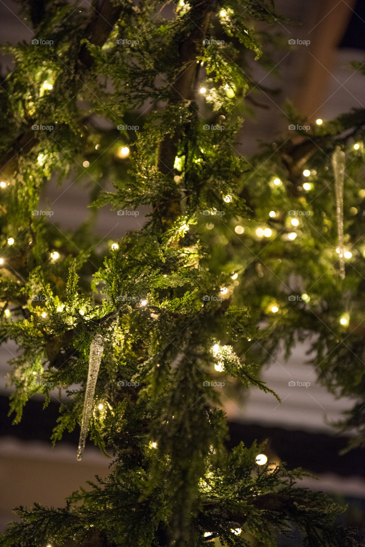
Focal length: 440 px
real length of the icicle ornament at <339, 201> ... 13.8 centimetres
